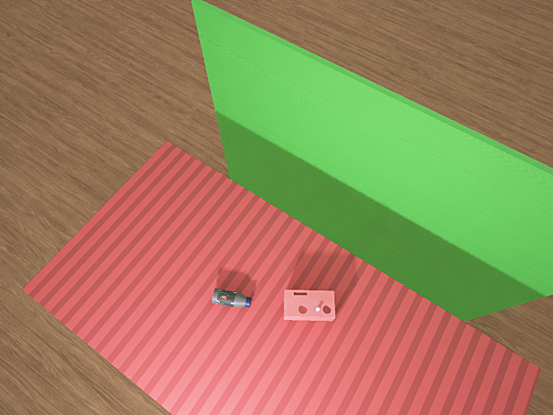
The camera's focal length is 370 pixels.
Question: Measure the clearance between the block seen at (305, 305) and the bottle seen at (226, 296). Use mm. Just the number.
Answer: 99

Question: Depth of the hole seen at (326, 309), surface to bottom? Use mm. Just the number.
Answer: 19

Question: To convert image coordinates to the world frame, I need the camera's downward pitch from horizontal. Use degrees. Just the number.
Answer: 65

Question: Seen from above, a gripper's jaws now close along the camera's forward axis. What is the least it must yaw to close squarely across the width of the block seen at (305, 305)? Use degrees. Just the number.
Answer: 1

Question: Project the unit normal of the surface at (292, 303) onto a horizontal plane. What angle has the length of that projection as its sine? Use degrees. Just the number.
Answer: 0

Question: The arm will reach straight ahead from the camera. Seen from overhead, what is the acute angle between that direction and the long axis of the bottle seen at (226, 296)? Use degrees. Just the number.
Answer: 80

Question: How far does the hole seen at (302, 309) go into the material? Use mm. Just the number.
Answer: 11

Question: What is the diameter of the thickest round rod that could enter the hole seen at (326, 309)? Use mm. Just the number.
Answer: 25

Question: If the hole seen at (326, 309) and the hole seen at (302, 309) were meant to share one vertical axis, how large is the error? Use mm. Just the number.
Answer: 69

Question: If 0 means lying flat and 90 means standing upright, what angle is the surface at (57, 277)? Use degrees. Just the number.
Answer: 0

